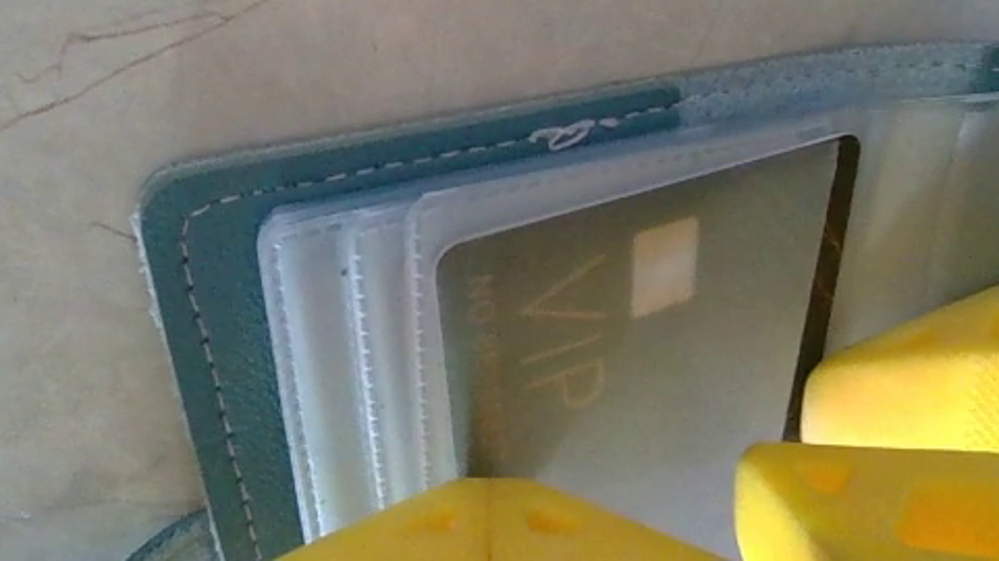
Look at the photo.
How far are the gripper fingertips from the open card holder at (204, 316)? That's about 4.0 cm.
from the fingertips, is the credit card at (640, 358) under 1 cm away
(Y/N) N
